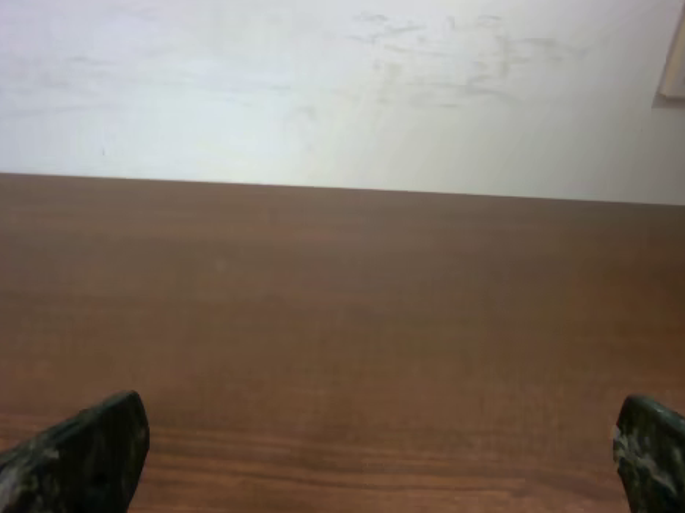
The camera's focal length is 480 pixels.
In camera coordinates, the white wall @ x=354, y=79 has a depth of 55.6 centimetres.
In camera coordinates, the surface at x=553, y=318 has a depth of 39.2 centimetres.
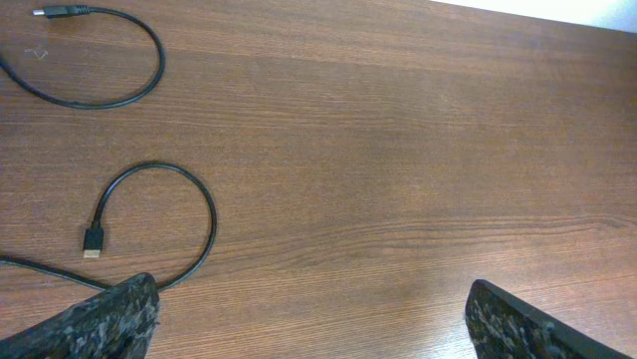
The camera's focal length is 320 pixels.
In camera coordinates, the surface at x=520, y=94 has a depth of 55.8 centimetres.
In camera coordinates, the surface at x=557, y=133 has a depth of 55.4 centimetres.
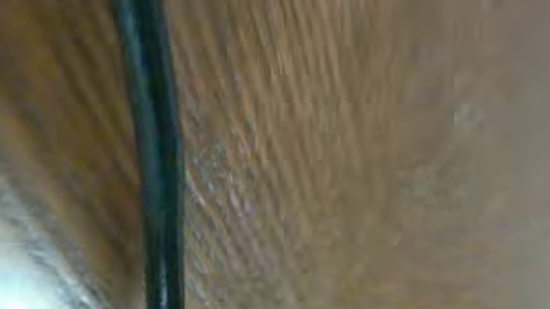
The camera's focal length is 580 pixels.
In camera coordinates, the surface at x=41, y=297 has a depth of 9.1 centimetres.
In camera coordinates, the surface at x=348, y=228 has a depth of 12.5 centimetres.
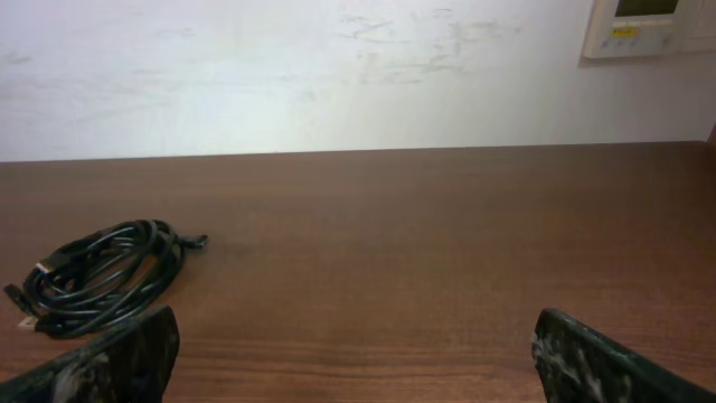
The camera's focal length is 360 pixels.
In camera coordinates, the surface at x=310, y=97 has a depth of 58.3 centimetres.
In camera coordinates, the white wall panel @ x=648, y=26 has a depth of 50.6 centimetres.
